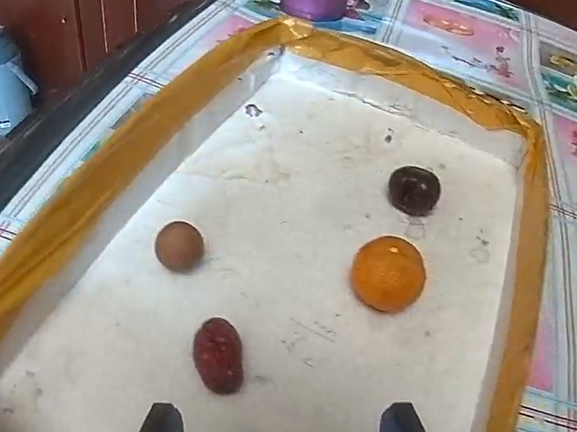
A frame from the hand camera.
Q: Which direction, right or left, would a robot push the yellow-rimmed white tray at pixel (275, 143) to get it to the small orange fruit at pixel (390, 277)?
A: right
Q: If the red fruit at pixel (215, 351) were picked up and set down at the small orange fruit at pixel (390, 277), which way would it have moved across the image: left or right?
A: right
Q: Does the small orange fruit at pixel (390, 277) have a width smaller than 0.076 m? Answer yes or no.
A: yes
Q: Compared to the small orange fruit at pixel (390, 277), which way vertically is the yellow-rimmed white tray at pixel (275, 143) in the image, down or up?
A: up
Q: The red fruit at pixel (215, 351) is fixed. To meet it, should the yellow-rimmed white tray at pixel (275, 143) go farther from the camera or closer to the camera? Reply with one of those two words.
A: closer
Q: Taking the small orange fruit at pixel (390, 277) as the starting point, is the red fruit at pixel (215, 351) up or down in the frame?
A: down
